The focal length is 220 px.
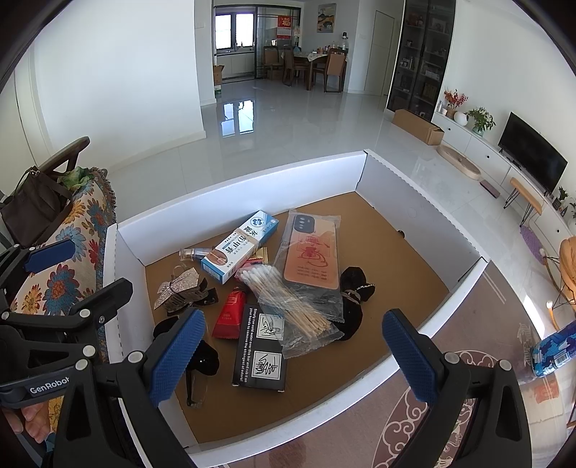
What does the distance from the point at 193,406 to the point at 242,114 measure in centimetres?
276.9

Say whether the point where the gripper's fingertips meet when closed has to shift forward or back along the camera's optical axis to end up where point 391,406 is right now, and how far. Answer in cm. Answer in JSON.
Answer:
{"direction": "forward", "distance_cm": 8.0}

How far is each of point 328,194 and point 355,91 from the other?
3978 millimetres

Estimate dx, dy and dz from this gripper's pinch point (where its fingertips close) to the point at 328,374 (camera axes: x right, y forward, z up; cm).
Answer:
(4.6, 10.8, -11.8)

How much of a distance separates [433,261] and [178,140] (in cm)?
227.9

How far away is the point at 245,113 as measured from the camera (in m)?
2.28

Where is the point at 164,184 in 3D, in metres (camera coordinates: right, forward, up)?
(-0.964, 1.460, 0.488)

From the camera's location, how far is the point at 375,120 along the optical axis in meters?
2.29

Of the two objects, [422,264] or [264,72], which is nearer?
[422,264]

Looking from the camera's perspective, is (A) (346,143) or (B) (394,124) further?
(B) (394,124)

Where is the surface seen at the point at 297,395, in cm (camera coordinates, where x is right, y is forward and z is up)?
(0.9, 22.1, -17.3)

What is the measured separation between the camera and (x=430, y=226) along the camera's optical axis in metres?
0.32

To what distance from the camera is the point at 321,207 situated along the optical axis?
406 millimetres

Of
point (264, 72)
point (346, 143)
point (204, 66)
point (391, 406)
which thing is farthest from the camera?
point (264, 72)

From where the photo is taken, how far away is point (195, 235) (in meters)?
0.33

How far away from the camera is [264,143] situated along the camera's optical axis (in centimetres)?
175.6

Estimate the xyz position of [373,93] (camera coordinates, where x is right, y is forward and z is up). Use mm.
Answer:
(1554, 3171, 2880)

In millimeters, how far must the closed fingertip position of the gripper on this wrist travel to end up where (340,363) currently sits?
171

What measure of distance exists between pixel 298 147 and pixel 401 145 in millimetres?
1113

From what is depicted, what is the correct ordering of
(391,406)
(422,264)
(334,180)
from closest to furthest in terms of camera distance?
(391,406)
(422,264)
(334,180)

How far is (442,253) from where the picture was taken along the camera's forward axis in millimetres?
315

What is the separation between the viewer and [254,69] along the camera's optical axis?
3.47m

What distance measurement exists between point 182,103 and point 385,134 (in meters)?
2.10

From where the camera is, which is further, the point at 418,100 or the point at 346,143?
the point at 418,100

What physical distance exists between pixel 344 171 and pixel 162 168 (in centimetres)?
180.7

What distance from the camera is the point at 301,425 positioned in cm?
13.2

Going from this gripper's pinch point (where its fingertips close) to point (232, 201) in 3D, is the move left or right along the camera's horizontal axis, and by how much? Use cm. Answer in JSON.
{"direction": "left", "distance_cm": 8.9}
